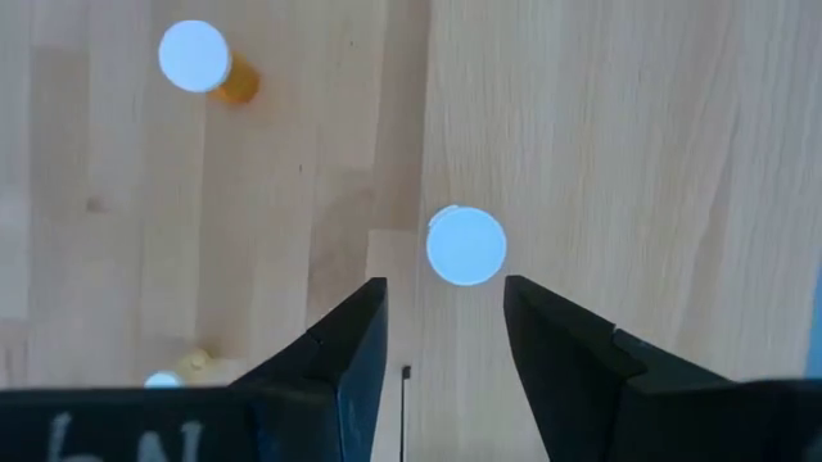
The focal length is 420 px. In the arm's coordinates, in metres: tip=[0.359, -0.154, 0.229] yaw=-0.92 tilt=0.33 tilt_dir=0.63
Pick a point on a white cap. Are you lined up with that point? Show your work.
White cap: pixel (195, 53)
Where the gripper would land: (438, 282)
Gap right in the picture ~ -0.147 m
Gap up in the picture ~ 0.128 m
Picture right, in the arm's axes = (cos(yaw), sin(yaw)) = (cos(-0.92), sin(-0.92)) = (0.606, -0.796)
Picture up, in the arm's axes = (-sin(yaw), cos(yaw)) = (0.796, 0.606)
Move = gap right * picture right + gap up * picture up = -0.147 * (0.606, -0.796) + 0.128 * (0.796, 0.606) = (0.013, 0.195) m
New position = tip + move = (0.359, -0.154) + (0.013, 0.195) = (0.372, 0.041) m
Length of the move = sqrt(0.013**2 + 0.195**2) = 0.195 m
Lined up (within 0.02 m)? 0.195 >= 0.02, so no
